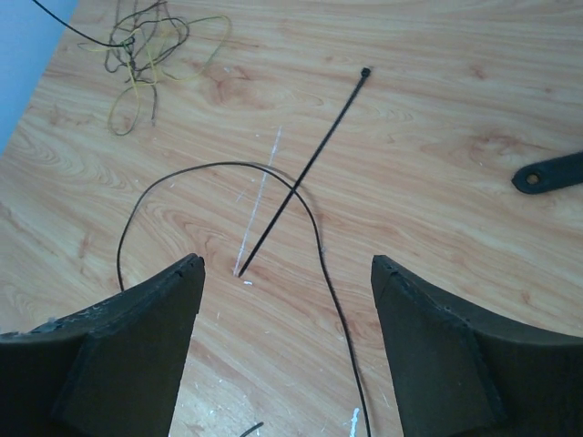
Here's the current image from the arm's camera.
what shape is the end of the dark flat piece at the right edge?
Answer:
It's rounded, with a small round hole or dot near the tip.
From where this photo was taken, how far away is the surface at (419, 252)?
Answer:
Maybe 29.8 cm.
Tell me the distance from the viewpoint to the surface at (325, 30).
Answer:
Around 39.6 cm.
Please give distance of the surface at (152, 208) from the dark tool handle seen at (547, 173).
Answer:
That's roughly 40.6 cm.
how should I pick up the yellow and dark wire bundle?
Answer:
gently, don't pull the tangles tight
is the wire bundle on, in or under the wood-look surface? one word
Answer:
On
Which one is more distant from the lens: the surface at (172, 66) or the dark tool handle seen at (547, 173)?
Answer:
The surface at (172, 66) is further away.
